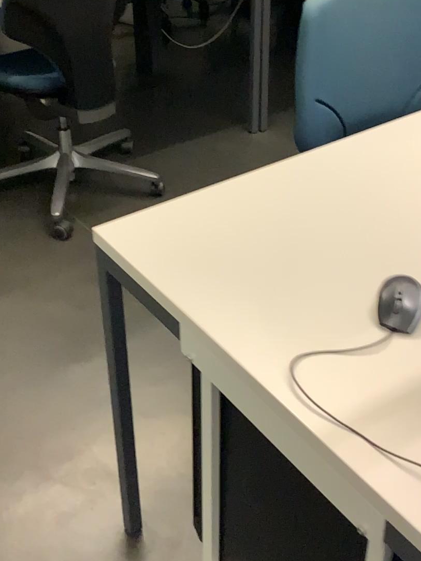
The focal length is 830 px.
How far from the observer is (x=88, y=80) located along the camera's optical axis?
2.53 meters

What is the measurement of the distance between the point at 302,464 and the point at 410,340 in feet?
0.75

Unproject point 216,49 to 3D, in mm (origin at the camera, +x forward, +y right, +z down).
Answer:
(4020, 30, -1150)

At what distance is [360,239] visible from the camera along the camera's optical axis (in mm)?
1314

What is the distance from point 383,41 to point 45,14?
43.1 inches

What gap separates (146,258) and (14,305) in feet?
3.96

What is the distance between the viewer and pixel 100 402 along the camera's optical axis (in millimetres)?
2075

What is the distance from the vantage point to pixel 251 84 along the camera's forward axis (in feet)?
10.2

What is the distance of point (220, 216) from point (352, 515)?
56 cm

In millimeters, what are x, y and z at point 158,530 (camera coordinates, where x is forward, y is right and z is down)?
(1766, -106, 510)

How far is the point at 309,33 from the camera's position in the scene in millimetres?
1659

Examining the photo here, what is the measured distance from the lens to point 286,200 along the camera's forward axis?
1416 millimetres

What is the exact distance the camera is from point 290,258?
1.27 meters

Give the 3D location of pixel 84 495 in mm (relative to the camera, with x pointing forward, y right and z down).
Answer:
(1836, -269, 457)

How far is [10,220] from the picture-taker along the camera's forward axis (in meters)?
2.78

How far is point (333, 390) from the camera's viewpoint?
1040 mm
